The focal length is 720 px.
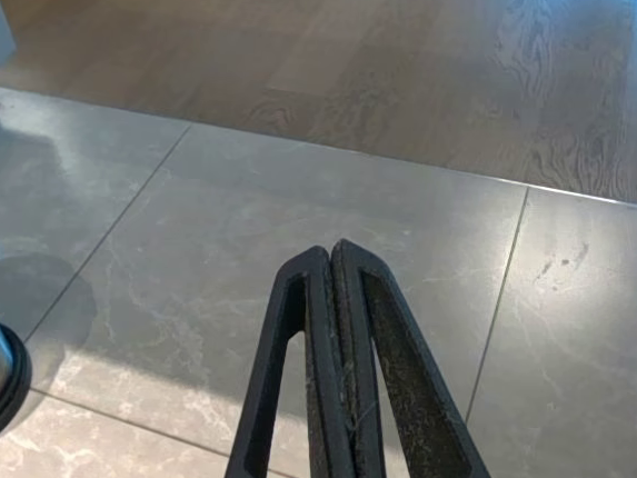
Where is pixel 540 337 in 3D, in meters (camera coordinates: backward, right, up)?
(-0.929, 0.287, -0.130)

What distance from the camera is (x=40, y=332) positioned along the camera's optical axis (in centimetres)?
95.6

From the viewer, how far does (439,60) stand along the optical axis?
4.577 ft

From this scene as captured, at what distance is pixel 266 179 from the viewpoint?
1.17m

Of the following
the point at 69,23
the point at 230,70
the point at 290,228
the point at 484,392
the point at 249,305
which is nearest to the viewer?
the point at 484,392

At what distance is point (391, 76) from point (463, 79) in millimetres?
131

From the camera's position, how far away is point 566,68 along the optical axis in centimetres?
136.5

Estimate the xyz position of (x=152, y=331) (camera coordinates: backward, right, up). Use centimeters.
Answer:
(-95.1, -22.8, -12.8)

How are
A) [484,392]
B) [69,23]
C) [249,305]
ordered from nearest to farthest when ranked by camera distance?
[484,392] → [249,305] → [69,23]

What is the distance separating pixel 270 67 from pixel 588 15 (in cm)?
65.5

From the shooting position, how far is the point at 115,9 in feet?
5.15

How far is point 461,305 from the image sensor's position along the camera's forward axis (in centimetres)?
97.3

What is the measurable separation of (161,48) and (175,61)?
0.07 metres

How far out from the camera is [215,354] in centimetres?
92.1

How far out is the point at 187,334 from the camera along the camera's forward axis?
37.25 inches

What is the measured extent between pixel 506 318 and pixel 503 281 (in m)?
0.07

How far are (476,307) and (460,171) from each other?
28.3 cm

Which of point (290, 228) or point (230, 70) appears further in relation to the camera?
point (230, 70)

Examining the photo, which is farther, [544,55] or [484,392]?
[544,55]

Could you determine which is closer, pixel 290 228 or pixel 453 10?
pixel 290 228

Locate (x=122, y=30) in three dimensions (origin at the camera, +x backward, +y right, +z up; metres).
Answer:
(-1.509, -0.417, 0.439)

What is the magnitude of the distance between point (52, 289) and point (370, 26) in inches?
33.62

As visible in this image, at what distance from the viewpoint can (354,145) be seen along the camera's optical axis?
1.22m
